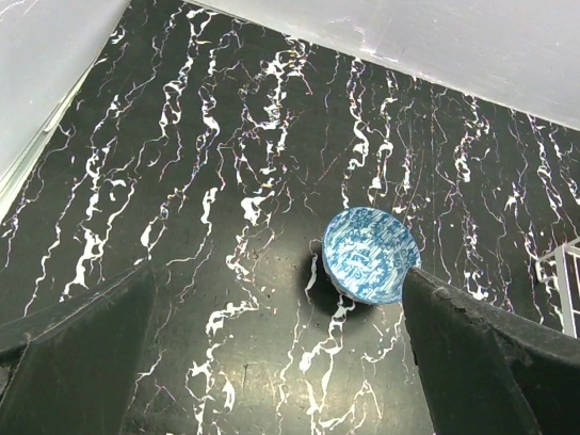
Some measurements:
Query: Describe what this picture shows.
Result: A blue-and-white patterned bowl sits on a black surface with white marble-like veins, with dark gripper fingers in the lower corners and part of a wire rack at the right.
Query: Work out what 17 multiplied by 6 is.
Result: 17 multiplied by 6 is 102.
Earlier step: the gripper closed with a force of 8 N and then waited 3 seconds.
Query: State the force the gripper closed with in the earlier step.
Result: The gripper closed with a force of 8 N.
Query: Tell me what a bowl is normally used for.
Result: A bowl is normally used for holding or serving food.
Query: From where this photo was taken, how far away is the spot at x=570, y=133? Reply in plain English.
Result: Roughly 765 mm.
Query: Calculate the distance from the spot at x=239, y=421 to the blue bowl near x=370, y=256. Reply in plain English.
Result: About 240 mm, straight-line.
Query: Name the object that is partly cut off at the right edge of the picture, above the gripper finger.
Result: It is part of a pale wire rack.
